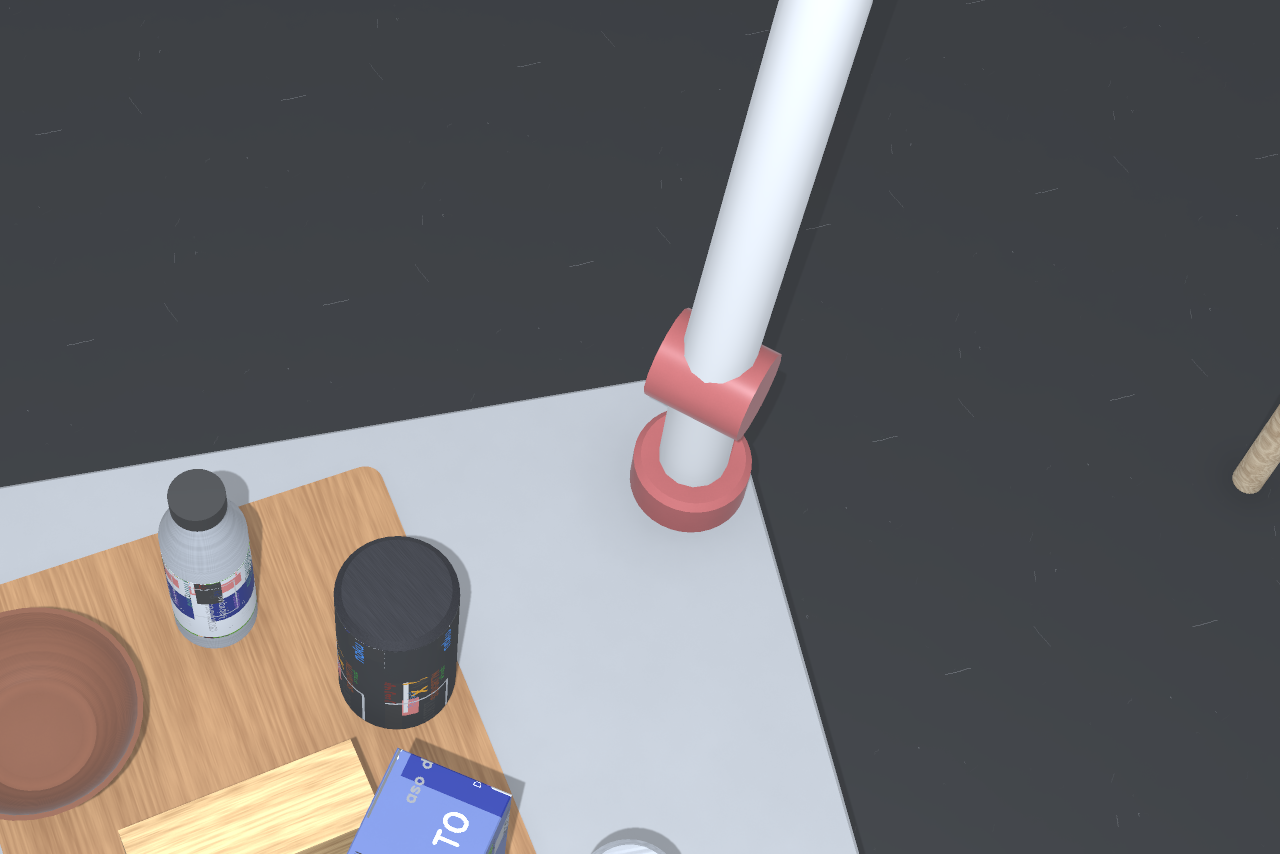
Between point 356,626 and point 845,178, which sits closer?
point 356,626

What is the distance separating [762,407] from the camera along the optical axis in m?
2.166

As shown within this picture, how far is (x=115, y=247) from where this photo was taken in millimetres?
2185

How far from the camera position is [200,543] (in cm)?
126.5

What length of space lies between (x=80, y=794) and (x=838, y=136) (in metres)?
1.217

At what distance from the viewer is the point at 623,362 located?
2.175 meters

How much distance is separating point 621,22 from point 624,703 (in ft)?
3.661

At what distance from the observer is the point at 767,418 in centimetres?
216.1

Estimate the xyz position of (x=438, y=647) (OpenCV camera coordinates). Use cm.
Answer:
(-10.6, 11.6, 127.3)

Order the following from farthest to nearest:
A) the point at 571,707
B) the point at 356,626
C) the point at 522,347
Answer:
the point at 522,347 > the point at 571,707 > the point at 356,626

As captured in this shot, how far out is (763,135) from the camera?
115.1 cm

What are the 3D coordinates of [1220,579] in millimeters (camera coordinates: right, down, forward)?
(509, 134, 2125)

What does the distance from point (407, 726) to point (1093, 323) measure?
1.074 m

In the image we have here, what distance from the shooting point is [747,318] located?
125.9cm

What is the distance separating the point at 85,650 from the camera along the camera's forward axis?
4.401 ft

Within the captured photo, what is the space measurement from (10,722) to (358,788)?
20.5cm

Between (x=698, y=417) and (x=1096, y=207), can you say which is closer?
(x=698, y=417)
